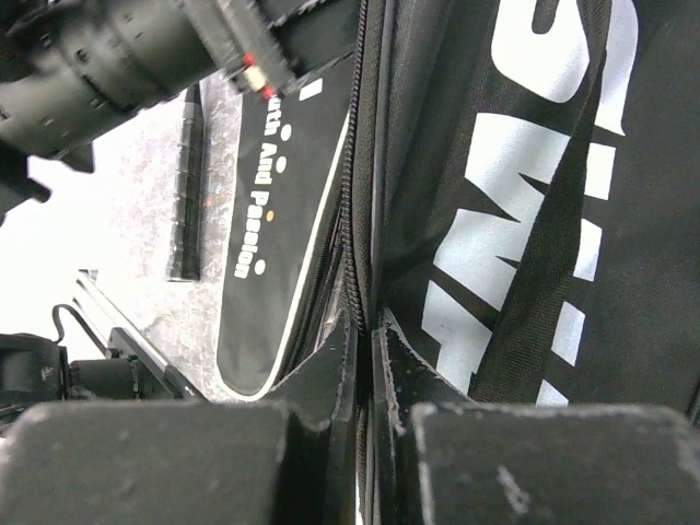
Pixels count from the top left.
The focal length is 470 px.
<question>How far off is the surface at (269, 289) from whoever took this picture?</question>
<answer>13.0 inches.</answer>
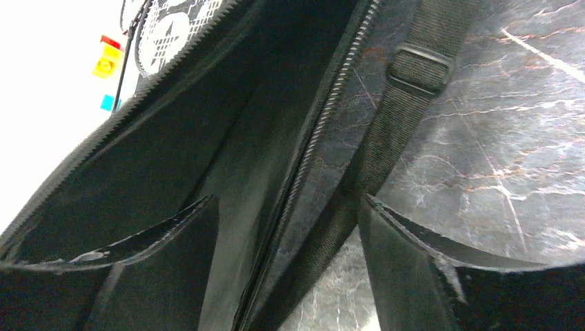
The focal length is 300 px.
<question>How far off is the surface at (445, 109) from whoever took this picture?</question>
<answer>6.6 inches.</answer>
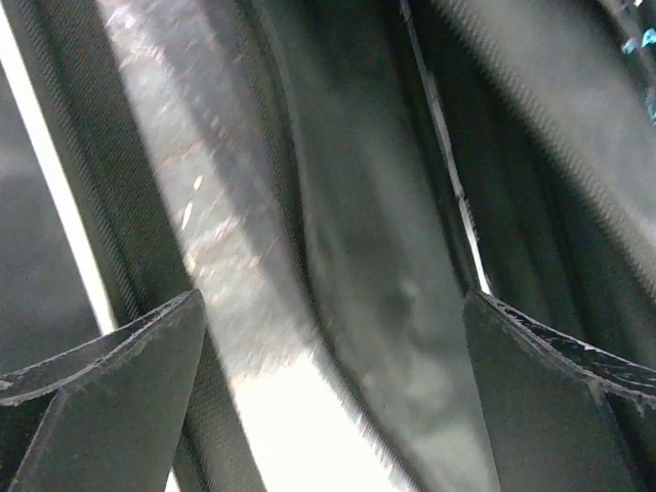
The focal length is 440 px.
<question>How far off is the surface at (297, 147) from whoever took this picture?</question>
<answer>7.3 inches.</answer>
